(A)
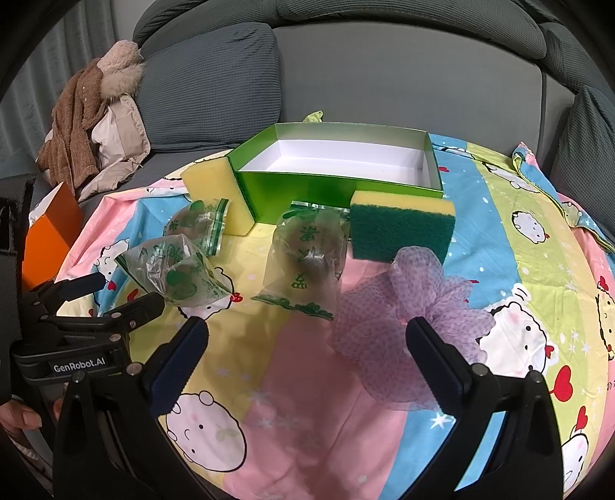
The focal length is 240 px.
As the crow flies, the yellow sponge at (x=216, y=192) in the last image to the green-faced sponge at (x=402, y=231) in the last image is 19.0 centimetres.
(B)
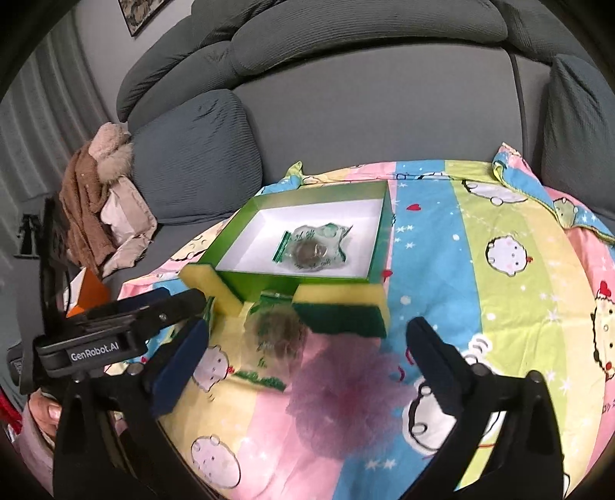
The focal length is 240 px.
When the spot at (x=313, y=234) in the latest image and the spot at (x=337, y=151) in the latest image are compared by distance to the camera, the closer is the spot at (x=313, y=234) in the latest image.
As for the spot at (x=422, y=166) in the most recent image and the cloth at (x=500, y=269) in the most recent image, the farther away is the spot at (x=422, y=166) in the most recent image.
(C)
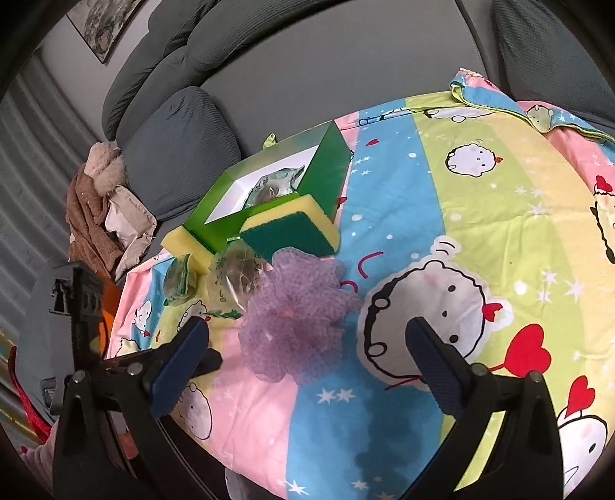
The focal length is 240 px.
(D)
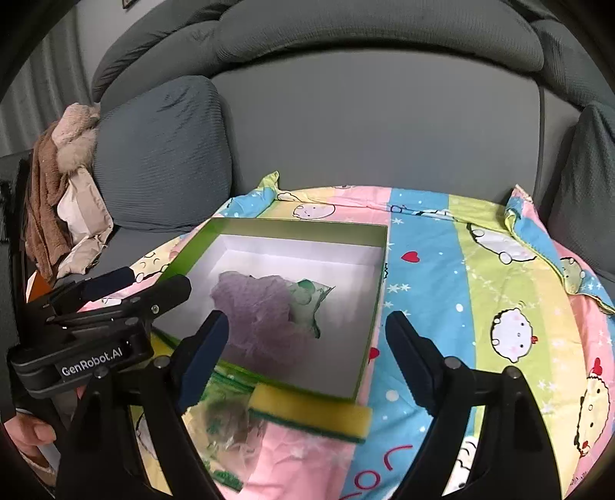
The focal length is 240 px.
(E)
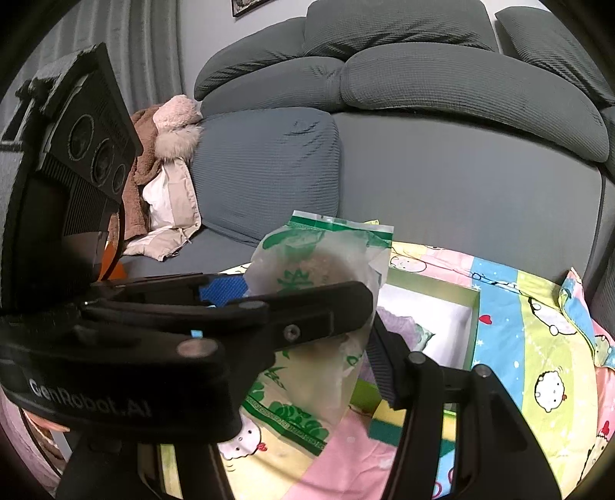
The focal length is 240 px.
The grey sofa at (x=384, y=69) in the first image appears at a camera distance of 42.3 centimetres.
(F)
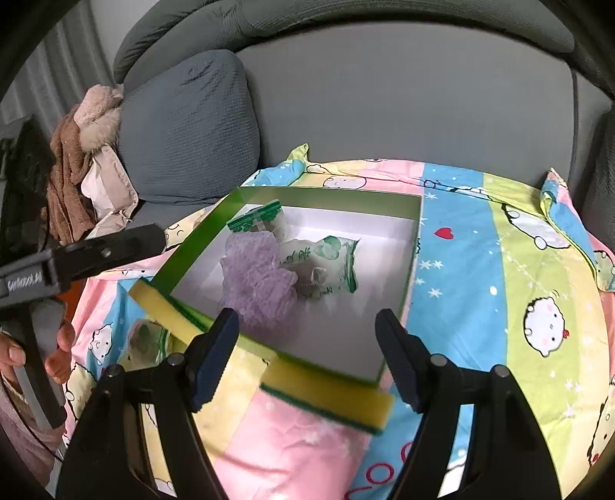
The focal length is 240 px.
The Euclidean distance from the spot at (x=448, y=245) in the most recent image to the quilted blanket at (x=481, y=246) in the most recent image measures 4.9 centimetres.
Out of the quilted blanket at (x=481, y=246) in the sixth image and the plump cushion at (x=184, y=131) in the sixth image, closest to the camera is the quilted blanket.
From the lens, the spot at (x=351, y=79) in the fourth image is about 36.4 centimetres away.
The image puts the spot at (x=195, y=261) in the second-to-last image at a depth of 53.6 centimetres.
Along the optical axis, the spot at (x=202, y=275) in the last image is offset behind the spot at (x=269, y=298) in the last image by 11.5 centimetres.
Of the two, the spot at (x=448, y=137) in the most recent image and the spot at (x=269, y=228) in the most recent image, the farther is the spot at (x=448, y=137) in the most recent image.
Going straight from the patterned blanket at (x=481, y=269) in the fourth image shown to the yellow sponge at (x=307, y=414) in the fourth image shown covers 29.4 centimetres.
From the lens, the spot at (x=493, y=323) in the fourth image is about 21.1 centimetres away.
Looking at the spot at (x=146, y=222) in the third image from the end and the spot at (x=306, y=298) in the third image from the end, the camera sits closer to the spot at (x=306, y=298) in the third image from the end.
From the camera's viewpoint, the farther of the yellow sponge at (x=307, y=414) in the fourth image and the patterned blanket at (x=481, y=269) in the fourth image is the patterned blanket.
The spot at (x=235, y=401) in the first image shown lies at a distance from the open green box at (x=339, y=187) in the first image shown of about 20.4 centimetres.
